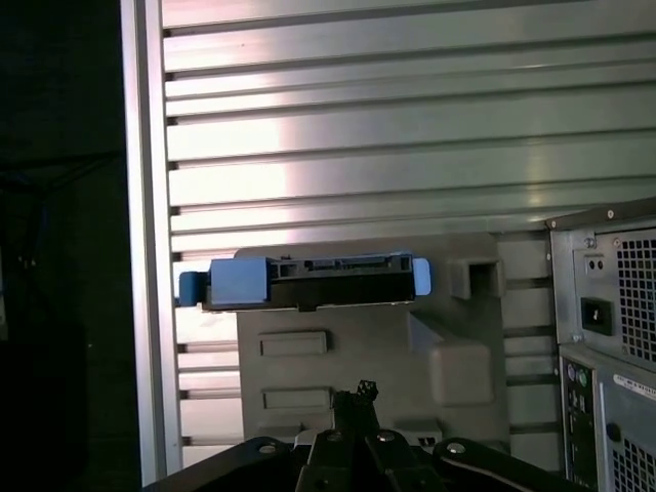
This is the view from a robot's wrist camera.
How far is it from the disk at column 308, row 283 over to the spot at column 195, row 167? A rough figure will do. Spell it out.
twenty-two centimetres
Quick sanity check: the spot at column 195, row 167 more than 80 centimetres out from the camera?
no
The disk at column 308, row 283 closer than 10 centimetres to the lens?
no
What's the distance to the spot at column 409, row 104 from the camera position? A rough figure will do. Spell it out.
thirty-four centimetres
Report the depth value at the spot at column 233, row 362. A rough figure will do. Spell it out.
thirty-five centimetres
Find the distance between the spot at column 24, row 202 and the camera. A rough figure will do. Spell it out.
one hundred fourteen centimetres
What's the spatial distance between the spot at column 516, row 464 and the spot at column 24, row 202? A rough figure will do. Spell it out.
one hundred thirty-nine centimetres
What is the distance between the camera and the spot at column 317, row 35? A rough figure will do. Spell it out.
thirty-five centimetres
